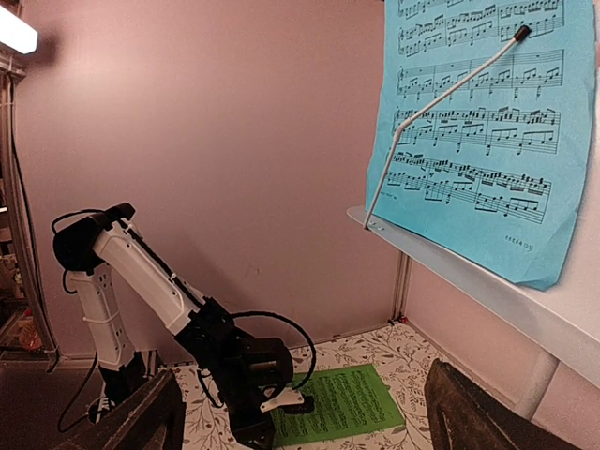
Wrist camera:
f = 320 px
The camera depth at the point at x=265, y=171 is 29.0 inches.
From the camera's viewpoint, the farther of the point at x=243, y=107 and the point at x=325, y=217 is the point at x=325, y=217.
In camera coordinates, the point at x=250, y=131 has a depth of 27.6 inches.
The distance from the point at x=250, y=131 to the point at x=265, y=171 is 3.9 inches.
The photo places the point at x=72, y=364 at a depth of 24.7 inches.
